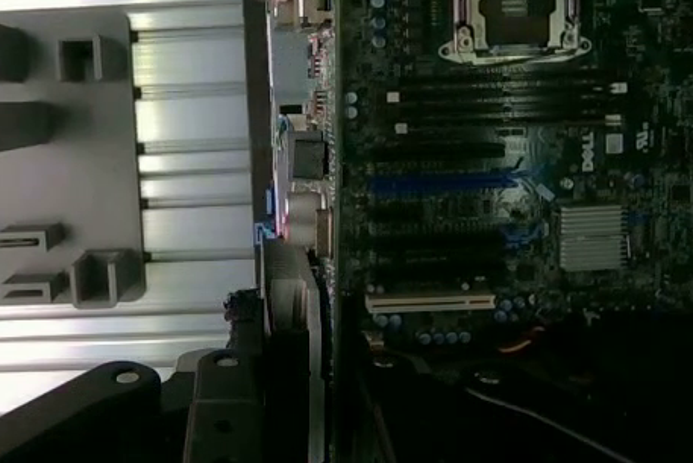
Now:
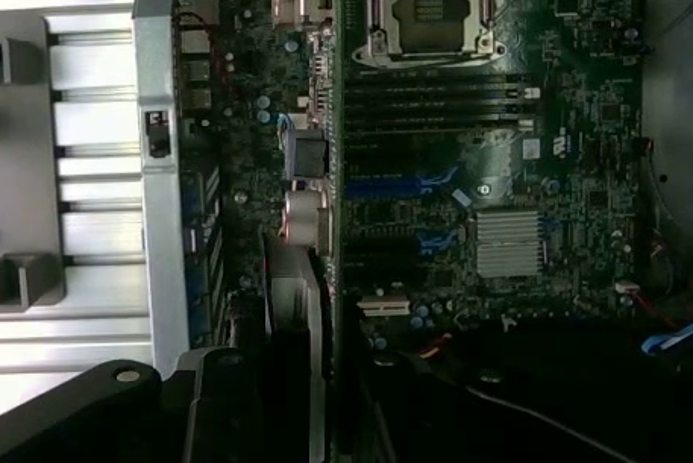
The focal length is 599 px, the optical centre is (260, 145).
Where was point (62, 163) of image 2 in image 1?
[143, 159]
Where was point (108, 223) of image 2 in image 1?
[190, 220]
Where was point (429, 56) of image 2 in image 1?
[515, 52]
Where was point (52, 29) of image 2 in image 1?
[134, 26]
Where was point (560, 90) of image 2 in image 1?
[643, 85]
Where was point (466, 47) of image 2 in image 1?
[551, 43]
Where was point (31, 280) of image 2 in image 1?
[119, 276]
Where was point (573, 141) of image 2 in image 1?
[656, 136]
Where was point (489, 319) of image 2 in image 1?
[571, 313]
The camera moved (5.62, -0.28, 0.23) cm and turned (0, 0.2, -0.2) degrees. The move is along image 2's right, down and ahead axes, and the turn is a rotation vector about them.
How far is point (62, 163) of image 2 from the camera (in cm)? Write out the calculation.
Match in image 1: (143, 159)
Lens distortion: small
Corrected for the turn = (143, 159) rotated by (0, -0.2, 0.2) degrees = (141, 159)
Disparity in x = 141 - 62 = 79 px
Pixels from centre = 141 - 260 = -119 px
Depth = (focal length * move right - pixels from centre * move ahead) / disparity = (599 * 5.62 - (-119) * 0.23) / 79 = (3366.38 - (-27.37)) / 79 = 3393.75 / 79 = 43.0 cm
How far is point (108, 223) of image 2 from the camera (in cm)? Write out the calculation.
Match in image 1: (190, 220)
Lens distortion: small
Corrected for the turn = (190, 220) rotated by (0, -0.2, 0.2) degrees = (188, 220)
Disparity in x = 188 - 108 = 80 px
Pixels from centre = 188 - 260 = -72 px
Depth = (focal length * move right - pixels from centre * move ahead) / disparity = (599 * 5.62 - (-72) * 0.23) / 80 = (3366.38 - (-16.56)) / 80 = 3382.94 / 80 = 42.3 cm
